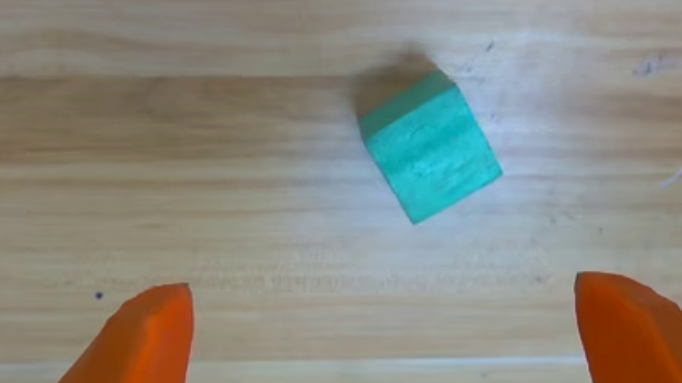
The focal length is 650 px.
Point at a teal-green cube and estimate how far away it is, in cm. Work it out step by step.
Position in the image: (429, 147)
Endpoints: (399, 95), (460, 200)
Size in pixels = √((460 - 399)² + (200 - 95)²) = 121 px
Real size ≈ 4.9 cm
Distance from the camera = focal length × real size / size in pixels = 650 × 4.9 / 121 = 26.3 cm
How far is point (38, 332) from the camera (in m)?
0.315
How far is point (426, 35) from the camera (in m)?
0.264
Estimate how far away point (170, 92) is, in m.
0.270
